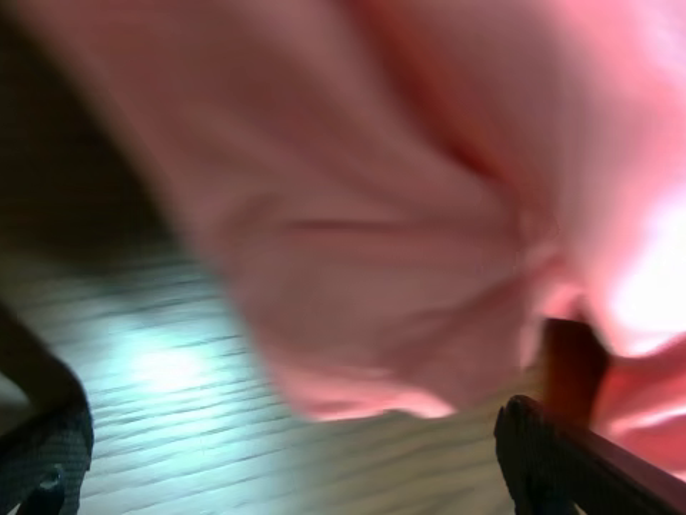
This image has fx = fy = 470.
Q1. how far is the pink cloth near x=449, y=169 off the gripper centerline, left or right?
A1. right by 3.4cm

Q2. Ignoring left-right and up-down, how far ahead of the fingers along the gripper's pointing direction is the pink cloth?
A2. 2.7cm

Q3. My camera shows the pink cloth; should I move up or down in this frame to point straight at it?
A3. up

